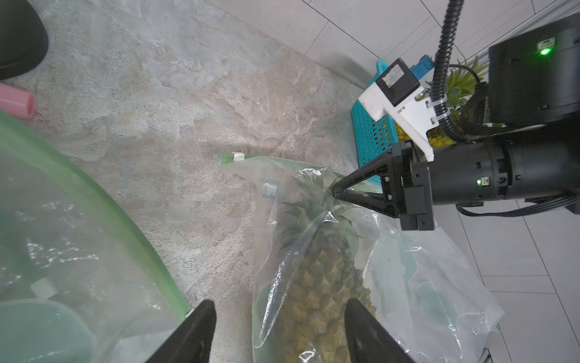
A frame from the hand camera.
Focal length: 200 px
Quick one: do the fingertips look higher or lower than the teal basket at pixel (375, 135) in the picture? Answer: The fingertips are lower in the picture.
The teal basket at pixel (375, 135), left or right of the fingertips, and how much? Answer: About 191 millimeters to the right, I think.
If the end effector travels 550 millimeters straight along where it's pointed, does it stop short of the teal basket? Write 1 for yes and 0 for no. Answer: 0
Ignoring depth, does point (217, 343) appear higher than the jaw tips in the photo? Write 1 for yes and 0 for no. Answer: 0.
